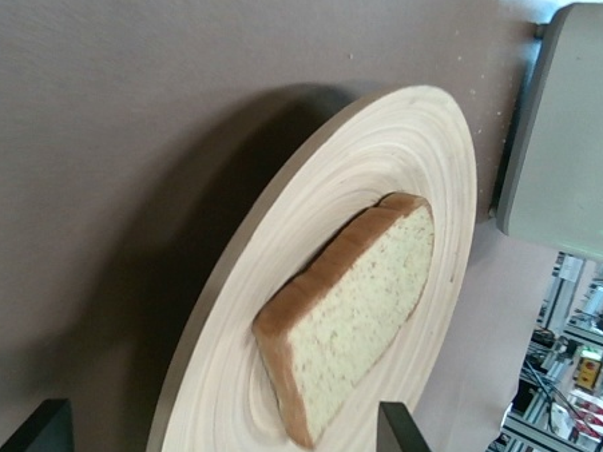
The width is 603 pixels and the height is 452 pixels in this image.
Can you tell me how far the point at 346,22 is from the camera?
258 mm

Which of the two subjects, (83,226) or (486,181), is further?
(486,181)

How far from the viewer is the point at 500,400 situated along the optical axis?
43.69 inches

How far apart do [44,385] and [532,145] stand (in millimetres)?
501

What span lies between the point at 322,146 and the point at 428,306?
225 millimetres

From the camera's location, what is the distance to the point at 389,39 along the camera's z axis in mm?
298

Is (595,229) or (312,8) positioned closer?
(312,8)

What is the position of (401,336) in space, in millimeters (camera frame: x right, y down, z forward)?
(68, 76, 361)

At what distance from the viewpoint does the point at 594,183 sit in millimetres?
518

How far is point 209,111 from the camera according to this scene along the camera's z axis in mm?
199

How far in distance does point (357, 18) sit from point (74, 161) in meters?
0.169

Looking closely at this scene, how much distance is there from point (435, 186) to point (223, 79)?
6.58 inches

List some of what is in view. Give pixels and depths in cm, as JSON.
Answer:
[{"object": "toast", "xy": [354, 310], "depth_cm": 25.6}]

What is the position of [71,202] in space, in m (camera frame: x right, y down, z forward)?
(-0.073, -0.008, 0.160)

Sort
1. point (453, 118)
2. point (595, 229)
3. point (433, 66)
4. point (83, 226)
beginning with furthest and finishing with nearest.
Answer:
point (595, 229) → point (433, 66) → point (453, 118) → point (83, 226)

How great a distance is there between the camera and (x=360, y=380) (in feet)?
0.961

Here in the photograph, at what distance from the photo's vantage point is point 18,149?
0.462 ft

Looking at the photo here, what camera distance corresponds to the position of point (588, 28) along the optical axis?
49.2 centimetres
